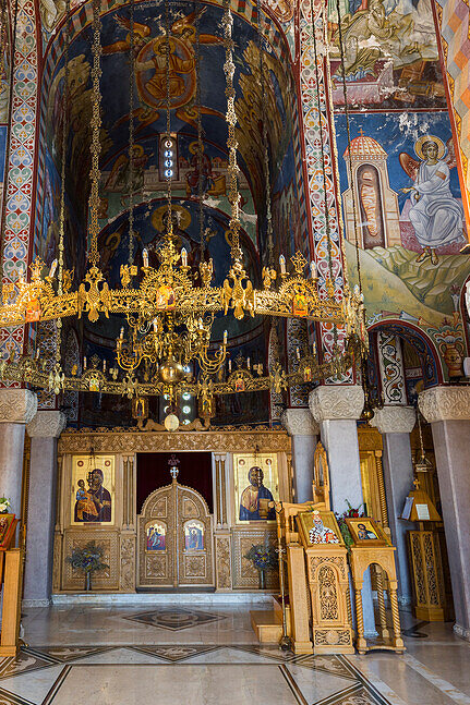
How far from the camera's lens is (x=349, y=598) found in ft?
30.1

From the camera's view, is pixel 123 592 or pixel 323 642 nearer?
pixel 323 642

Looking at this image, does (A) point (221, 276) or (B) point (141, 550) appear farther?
(A) point (221, 276)

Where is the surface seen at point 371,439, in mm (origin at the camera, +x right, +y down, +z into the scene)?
(3010, 1948, 14484)

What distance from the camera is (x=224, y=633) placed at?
10.0 m

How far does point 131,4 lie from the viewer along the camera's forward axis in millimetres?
12018

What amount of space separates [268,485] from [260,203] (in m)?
7.64

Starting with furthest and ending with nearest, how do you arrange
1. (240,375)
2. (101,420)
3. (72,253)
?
1. (101,420)
2. (72,253)
3. (240,375)

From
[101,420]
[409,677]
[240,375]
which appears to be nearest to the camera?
[409,677]

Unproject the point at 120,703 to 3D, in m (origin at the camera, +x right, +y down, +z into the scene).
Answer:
(-1.22, 3.68, 6.55)

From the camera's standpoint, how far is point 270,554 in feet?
44.9

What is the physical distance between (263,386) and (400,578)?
478 centimetres

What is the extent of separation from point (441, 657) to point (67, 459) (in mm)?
8309

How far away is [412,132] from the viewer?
1109 centimetres

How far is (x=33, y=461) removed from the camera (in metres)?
12.5

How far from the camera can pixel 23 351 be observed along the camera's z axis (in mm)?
9426

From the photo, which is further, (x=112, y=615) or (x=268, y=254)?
(x=268, y=254)

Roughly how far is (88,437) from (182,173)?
9048 millimetres

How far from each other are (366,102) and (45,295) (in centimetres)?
750

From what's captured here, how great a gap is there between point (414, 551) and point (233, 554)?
3.73 metres

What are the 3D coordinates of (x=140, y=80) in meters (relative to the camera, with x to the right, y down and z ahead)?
(-2.38, -6.78, 15.15)

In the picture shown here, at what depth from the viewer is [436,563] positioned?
12.1 metres

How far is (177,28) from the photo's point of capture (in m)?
13.2
